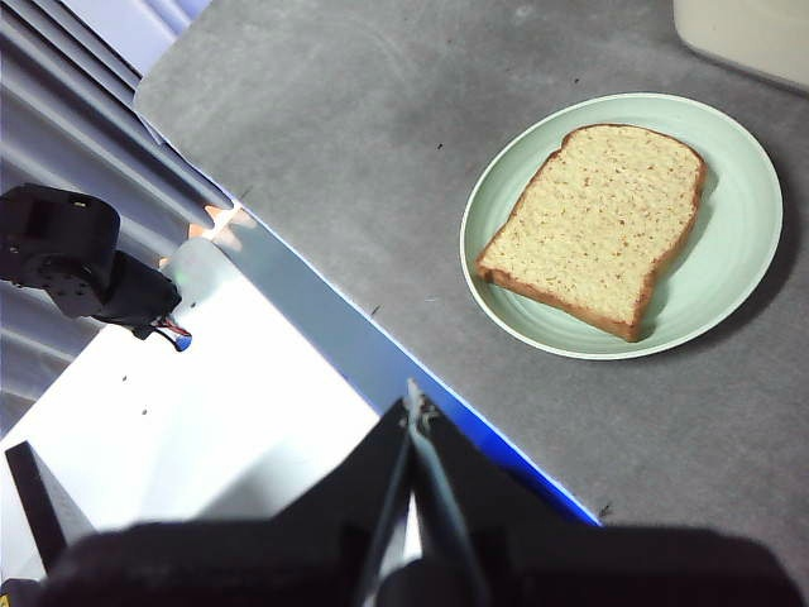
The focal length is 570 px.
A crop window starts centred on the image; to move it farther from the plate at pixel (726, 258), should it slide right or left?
Left

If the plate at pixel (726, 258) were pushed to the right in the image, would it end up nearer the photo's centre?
No

